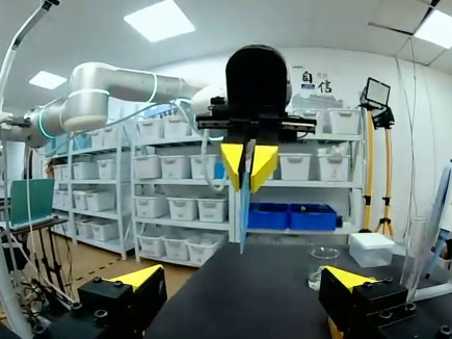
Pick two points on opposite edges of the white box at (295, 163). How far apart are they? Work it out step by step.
Real span ≈ 23.5 cm
Opposite edges: (295, 153), (295, 180)
Span in the image = 180 − 153 = 27 px
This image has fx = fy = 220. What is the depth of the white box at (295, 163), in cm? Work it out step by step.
Distance from the camera = focal length × real span / span in the image = 220 × 23.5 / 27 = 191.5 cm
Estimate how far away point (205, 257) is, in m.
2.045
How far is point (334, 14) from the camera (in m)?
1.485
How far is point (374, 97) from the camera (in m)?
1.466
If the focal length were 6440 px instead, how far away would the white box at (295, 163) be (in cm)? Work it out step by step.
Distance from the camera = focal length × real span / span in the image = 6440 × 23.5 / 27 = 5605.2 cm
